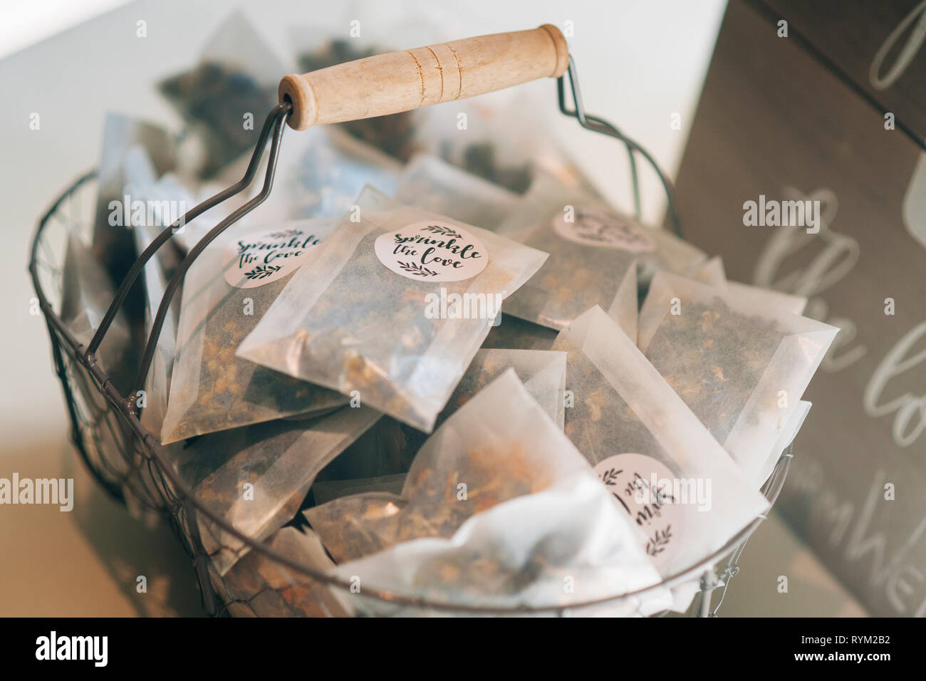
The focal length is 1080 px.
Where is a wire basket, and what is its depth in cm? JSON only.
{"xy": [179, 503], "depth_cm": 34.9}
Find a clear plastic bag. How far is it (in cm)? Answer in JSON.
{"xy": [391, 307], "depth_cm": 35.6}
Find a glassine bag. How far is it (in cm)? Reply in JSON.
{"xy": [491, 520], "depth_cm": 29.8}
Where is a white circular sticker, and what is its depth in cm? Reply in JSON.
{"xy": [432, 252], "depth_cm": 37.9}
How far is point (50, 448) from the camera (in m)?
0.463
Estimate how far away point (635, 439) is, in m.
0.357
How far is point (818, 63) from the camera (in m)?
0.470
